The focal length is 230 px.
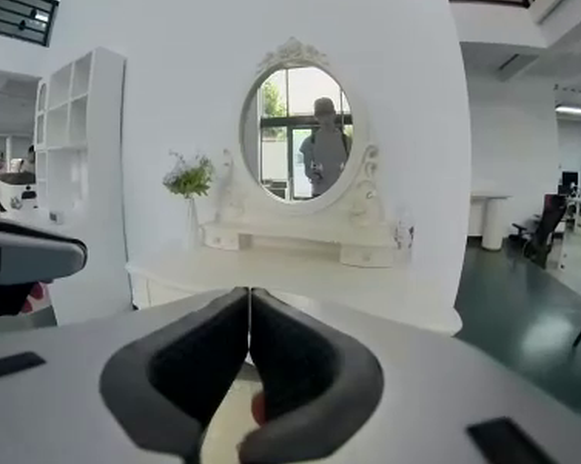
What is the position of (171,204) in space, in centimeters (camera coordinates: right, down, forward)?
(-63.9, -13.0, 115.6)

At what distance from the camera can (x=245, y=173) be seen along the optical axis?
0.929 meters

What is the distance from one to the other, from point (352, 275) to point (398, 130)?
52.7 cm

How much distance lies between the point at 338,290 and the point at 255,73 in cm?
87.1

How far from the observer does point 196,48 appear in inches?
33.67

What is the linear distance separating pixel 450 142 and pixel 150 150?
1.443m

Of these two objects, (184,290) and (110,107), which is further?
(110,107)

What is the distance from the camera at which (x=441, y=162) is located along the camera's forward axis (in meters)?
0.761

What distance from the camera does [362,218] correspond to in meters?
0.857

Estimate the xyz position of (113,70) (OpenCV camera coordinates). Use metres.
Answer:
(-1.133, -0.989, 0.983)

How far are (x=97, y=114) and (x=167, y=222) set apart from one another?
815 millimetres

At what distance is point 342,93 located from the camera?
30.39 inches

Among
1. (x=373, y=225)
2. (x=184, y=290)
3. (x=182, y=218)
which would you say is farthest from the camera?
(x=182, y=218)

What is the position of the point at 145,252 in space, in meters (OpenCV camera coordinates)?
(-0.874, 0.159, 1.288)

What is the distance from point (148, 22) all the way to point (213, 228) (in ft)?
4.480

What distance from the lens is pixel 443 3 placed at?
581mm

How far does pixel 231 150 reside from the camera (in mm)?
919

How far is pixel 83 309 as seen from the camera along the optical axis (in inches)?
46.19

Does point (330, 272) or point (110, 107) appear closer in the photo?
point (330, 272)

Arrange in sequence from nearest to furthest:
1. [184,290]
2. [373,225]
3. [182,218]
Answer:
1. [184,290]
2. [373,225]
3. [182,218]

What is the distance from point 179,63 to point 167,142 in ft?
1.417

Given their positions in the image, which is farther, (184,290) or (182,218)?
(182,218)

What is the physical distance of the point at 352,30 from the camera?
0.683 m
